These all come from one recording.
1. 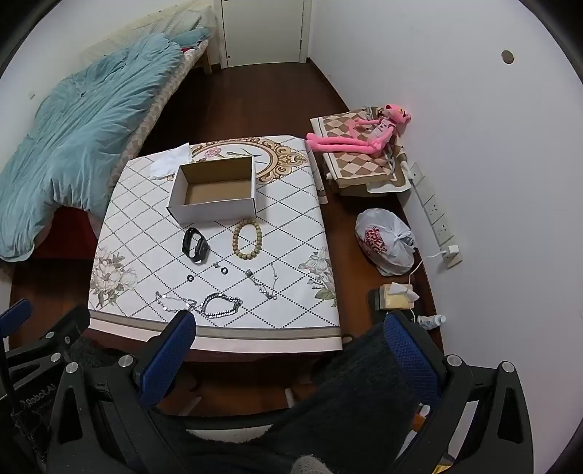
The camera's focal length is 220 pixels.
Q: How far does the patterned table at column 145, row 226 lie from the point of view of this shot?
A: 45.9 centimetres
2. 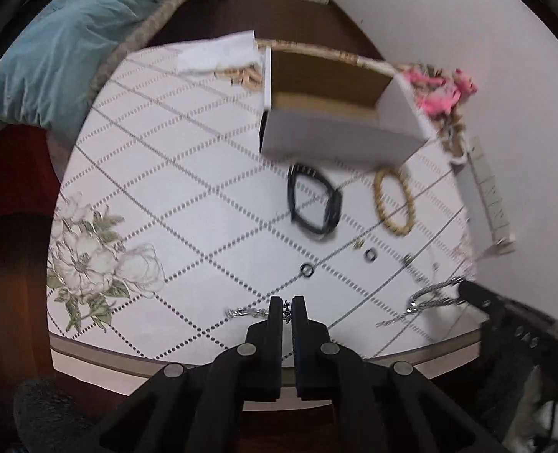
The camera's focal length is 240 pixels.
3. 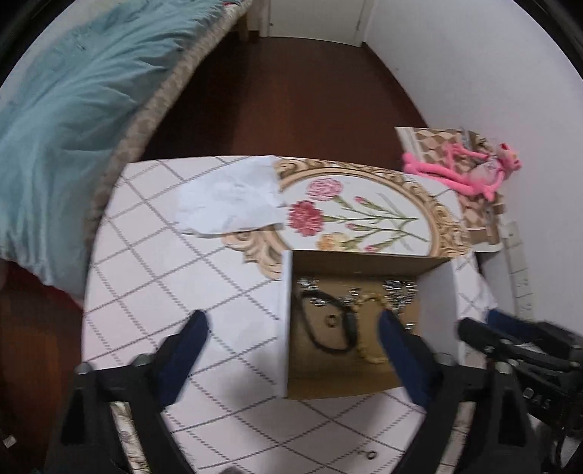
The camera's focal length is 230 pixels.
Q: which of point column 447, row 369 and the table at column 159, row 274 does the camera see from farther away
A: the table at column 159, row 274
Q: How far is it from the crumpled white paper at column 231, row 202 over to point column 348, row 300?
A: 17.9 centimetres
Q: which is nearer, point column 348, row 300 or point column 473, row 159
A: point column 348, row 300
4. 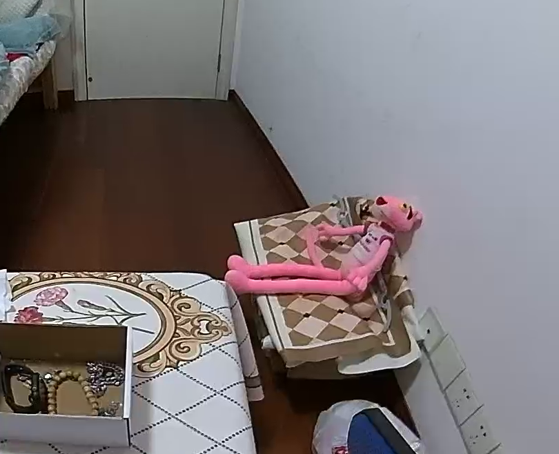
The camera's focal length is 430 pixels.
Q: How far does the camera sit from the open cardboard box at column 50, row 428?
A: 34.6 centimetres
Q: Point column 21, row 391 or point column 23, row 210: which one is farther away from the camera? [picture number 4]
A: point column 23, row 210
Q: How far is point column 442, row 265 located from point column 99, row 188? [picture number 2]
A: 42.6 centimetres
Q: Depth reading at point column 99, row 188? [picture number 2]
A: 20.9 centimetres
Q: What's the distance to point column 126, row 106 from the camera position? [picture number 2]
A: 24.8 centimetres
